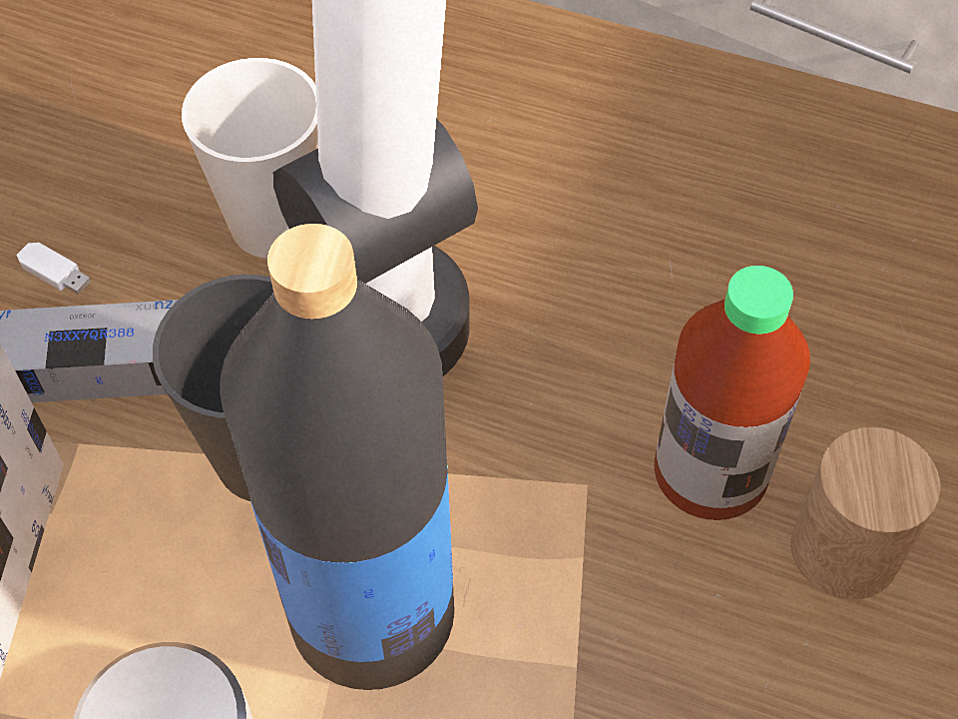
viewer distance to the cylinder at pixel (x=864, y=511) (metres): 0.694
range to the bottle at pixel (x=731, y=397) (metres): 0.681
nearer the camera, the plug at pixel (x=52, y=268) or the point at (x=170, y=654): point at (x=170, y=654)
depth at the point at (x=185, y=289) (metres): 0.871
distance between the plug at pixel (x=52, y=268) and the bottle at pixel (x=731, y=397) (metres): 0.434
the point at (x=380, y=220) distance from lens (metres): 0.713
